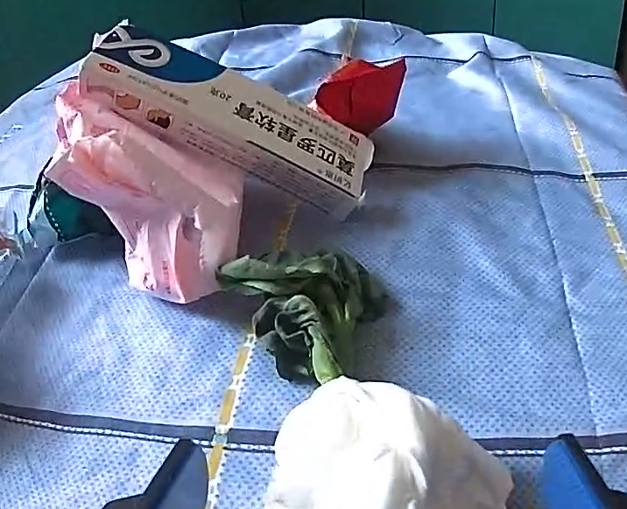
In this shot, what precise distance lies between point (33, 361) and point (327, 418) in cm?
14.8

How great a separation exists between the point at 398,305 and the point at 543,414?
7.0 centimetres

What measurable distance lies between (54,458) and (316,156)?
0.162m

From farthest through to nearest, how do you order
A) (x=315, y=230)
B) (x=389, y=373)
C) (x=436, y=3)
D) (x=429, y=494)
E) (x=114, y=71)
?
(x=436, y=3), (x=315, y=230), (x=114, y=71), (x=389, y=373), (x=429, y=494)

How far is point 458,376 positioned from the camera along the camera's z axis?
17.7 centimetres

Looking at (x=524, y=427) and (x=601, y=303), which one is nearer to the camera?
(x=524, y=427)

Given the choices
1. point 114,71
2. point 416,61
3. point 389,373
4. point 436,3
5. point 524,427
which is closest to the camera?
point 524,427

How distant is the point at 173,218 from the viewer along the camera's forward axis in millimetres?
200

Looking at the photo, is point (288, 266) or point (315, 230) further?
point (315, 230)

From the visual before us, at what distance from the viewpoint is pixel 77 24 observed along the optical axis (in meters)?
0.993

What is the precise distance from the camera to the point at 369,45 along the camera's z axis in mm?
434

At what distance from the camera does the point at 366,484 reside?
102mm

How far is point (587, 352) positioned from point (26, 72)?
1035 millimetres

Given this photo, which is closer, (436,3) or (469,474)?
(469,474)

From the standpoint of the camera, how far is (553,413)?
16.0cm

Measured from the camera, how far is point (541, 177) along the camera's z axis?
0.880ft

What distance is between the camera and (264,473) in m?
0.156

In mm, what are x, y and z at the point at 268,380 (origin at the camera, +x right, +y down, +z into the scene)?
(-16, 43, 183)

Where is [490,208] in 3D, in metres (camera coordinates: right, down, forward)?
(0.085, -0.023, 0.250)

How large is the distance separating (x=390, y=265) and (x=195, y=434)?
0.105 m

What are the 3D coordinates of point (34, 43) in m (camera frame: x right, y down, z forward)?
(-0.543, -0.412, 0.883)

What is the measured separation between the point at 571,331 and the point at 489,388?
4.5 cm

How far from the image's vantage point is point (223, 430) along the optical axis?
0.554 feet
